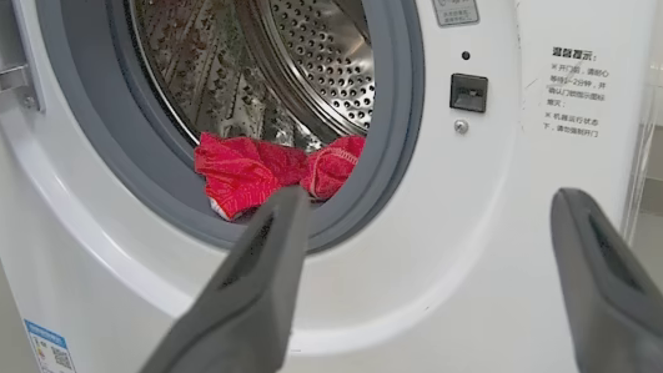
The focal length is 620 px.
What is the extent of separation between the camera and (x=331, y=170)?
514mm

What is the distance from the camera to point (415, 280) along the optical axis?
447mm

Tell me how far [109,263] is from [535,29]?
0.464 m

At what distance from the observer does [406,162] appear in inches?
16.38

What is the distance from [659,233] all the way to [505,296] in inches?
32.98

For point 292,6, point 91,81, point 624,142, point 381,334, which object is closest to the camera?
point 624,142

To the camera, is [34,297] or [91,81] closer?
[91,81]

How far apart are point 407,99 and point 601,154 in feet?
0.412

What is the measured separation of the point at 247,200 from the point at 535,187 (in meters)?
0.268

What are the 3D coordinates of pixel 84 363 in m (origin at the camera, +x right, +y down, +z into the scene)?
(-0.271, 0.195, 0.721)

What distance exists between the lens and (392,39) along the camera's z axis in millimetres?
374

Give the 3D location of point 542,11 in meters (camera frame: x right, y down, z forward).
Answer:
(0.109, -0.091, 0.304)

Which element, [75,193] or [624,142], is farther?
[75,193]

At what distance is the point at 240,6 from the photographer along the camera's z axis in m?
0.871

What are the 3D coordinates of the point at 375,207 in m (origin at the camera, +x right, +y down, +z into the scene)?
(0.031, 0.015, 0.446)

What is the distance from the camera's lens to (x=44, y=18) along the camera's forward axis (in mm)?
535

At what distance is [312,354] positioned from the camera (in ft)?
1.679

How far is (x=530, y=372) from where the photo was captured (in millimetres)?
409

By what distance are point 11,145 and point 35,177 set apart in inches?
1.45

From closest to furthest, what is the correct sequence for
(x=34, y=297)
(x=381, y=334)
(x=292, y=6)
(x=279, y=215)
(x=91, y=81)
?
(x=279, y=215), (x=381, y=334), (x=91, y=81), (x=34, y=297), (x=292, y=6)

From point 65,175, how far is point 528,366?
0.456m

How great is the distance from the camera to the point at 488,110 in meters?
0.363

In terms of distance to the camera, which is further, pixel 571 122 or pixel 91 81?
pixel 91 81
